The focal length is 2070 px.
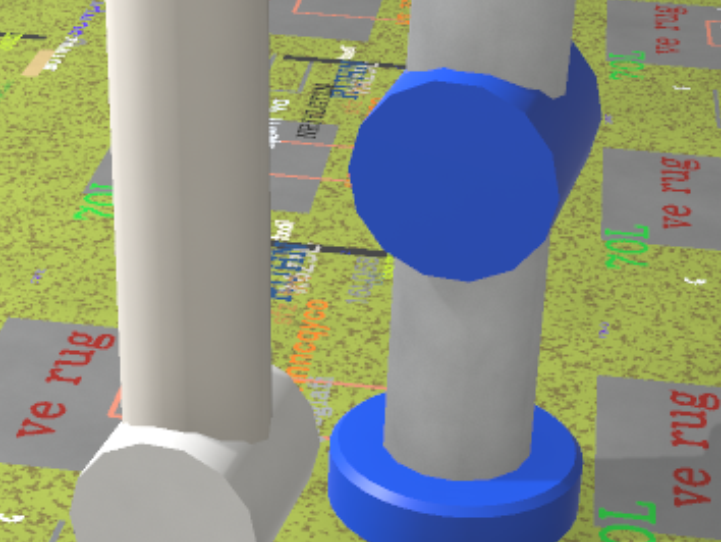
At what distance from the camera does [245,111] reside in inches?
30.85

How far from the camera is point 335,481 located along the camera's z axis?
104.2cm

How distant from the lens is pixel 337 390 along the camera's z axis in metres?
1.169

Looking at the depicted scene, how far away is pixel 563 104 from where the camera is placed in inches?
37.61

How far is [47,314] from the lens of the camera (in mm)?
1234

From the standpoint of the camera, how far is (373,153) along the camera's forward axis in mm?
942
